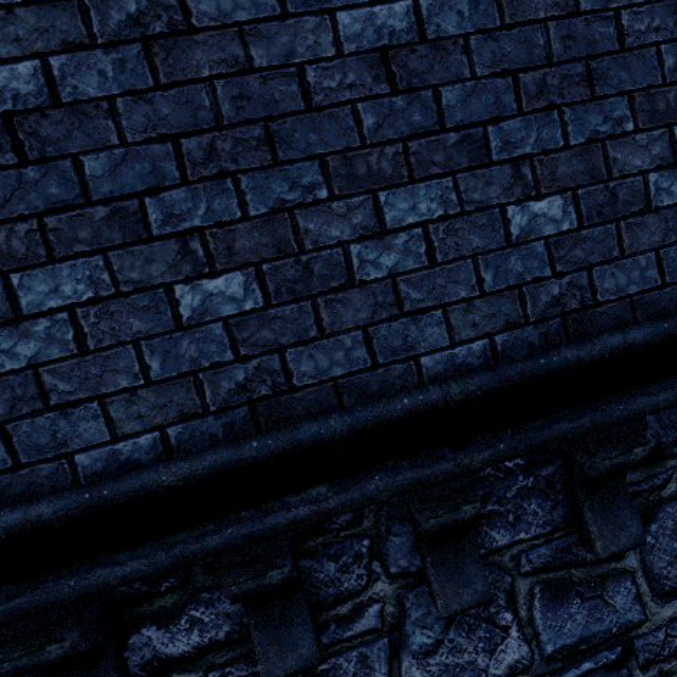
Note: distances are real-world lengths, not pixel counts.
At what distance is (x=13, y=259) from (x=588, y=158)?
2504mm

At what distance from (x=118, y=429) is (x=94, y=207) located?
0.89m

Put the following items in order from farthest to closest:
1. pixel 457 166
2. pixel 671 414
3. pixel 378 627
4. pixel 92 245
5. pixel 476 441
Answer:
1. pixel 671 414
2. pixel 378 627
3. pixel 476 441
4. pixel 457 166
5. pixel 92 245

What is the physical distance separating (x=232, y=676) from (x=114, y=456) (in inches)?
60.7

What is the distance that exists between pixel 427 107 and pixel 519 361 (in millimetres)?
1205

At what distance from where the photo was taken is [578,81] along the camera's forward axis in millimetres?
2126

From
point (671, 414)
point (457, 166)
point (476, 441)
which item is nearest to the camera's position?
point (457, 166)

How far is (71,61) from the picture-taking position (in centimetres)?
190

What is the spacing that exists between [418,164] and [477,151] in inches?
11.1

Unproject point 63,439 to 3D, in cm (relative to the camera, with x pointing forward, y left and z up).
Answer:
(192, 110, -41)

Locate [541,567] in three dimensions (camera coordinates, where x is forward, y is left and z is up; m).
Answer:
(2.69, -1.26, -1.42)

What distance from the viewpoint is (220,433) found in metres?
1.99

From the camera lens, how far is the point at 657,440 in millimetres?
2761

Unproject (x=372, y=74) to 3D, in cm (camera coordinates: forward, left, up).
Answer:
(203, -16, 112)

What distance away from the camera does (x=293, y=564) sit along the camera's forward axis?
92.9 inches

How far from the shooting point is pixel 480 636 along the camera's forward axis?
105 inches

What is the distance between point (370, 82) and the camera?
2.03m

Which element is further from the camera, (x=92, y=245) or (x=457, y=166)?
(x=457, y=166)

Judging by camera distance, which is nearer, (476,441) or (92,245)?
(92,245)

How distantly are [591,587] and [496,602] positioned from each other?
0.64 metres

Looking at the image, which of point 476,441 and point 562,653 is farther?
point 562,653

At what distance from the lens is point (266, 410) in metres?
2.00

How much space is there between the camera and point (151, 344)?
1.95 m
